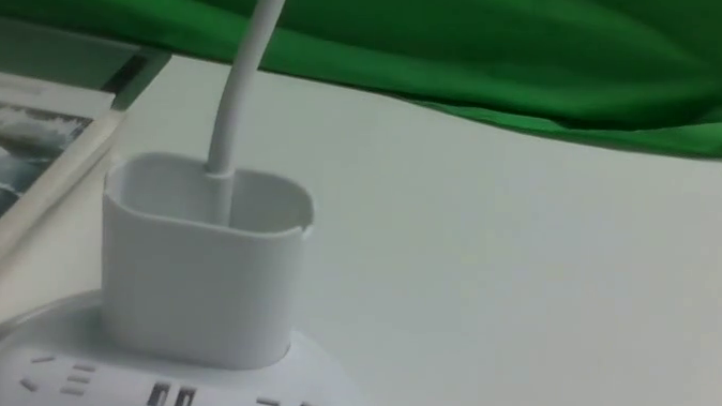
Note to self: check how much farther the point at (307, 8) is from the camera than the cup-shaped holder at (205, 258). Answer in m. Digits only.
0.316
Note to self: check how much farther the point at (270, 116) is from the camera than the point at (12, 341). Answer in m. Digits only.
0.246
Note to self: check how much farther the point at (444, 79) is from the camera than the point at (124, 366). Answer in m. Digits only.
0.312
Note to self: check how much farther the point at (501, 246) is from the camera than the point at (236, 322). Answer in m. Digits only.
0.167
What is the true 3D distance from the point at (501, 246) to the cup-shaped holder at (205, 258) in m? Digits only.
0.214
